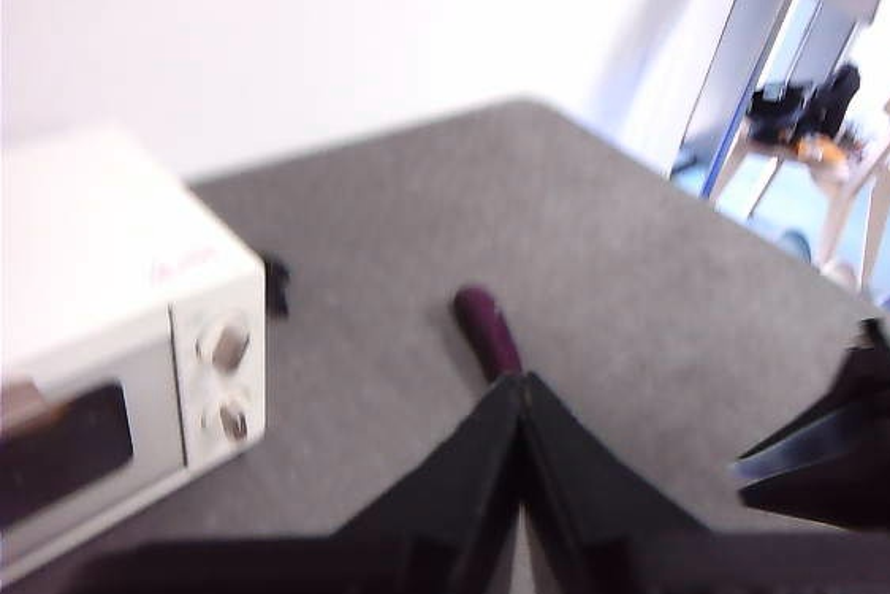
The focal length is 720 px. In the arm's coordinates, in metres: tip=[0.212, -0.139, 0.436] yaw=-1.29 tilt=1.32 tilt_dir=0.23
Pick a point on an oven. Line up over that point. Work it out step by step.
Oven: pixel (111, 330)
Spot straight below the gripper: below the image
Offset right in the image ≈ -0.195 m
Offset up in the image ≈ 0.223 m
Image right, in the arm's axes = (cos(yaw), sin(yaw)) = (cos(-1.29), sin(-1.29)) = (0.277, -0.961)
Image up, in the arm's axes = (-sin(yaw), cos(yaw)) = (0.961, 0.277)
Move = offset right × image right + offset up × image up = -0.195 × (0.277, -0.961) + 0.223 × (0.961, 0.277) = (0.160, 0.249) m
Goal = tip + move = (0.212, -0.139) + (0.160, 0.249) = (0.372, 0.110) m
Length of the move = √(0.160² + 0.249²) = 0.296 m
Lined up already (within 0.02 m)? 0.296 ≥ 0.02, so no
